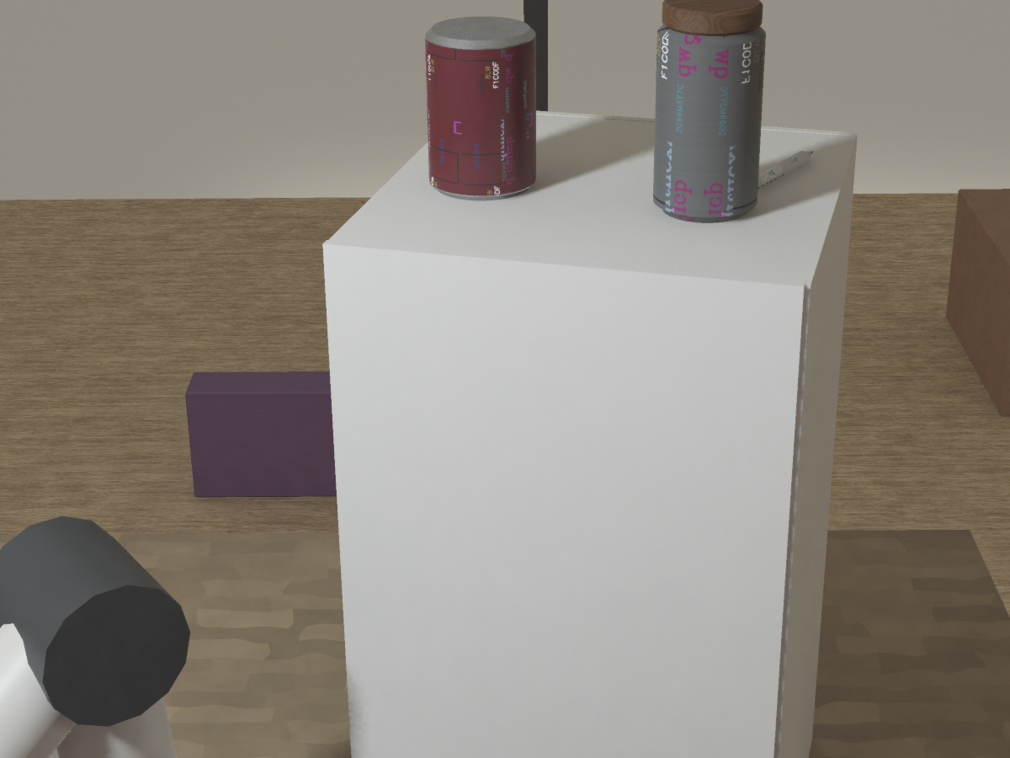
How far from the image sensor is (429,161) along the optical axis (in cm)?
123.6

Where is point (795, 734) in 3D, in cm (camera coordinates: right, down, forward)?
(22.0, 26.9, 136.4)

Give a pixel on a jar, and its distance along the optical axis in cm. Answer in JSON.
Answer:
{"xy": [709, 109], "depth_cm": 114.0}

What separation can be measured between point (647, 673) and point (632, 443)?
0.173 m

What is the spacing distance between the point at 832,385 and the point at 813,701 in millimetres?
322

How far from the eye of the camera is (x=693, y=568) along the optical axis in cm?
117.6

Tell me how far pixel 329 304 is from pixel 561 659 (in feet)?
0.955

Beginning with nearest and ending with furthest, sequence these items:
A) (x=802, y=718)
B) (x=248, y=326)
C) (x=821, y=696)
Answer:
(x=802, y=718)
(x=821, y=696)
(x=248, y=326)

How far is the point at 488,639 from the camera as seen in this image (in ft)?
4.073

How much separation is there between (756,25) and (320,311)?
357.1 cm

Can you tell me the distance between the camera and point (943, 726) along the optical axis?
5.232 ft

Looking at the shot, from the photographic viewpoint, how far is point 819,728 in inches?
62.72

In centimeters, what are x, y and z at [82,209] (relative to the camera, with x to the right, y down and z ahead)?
(-125.9, -50.5, 537.8)

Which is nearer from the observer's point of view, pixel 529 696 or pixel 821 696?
pixel 529 696

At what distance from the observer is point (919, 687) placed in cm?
164.9

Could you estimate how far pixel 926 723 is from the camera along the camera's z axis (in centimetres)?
160.0

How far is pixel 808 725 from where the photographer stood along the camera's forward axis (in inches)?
59.34

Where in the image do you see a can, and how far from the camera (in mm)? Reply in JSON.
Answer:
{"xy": [481, 107], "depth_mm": 1191}

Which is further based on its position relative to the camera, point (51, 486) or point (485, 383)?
point (51, 486)
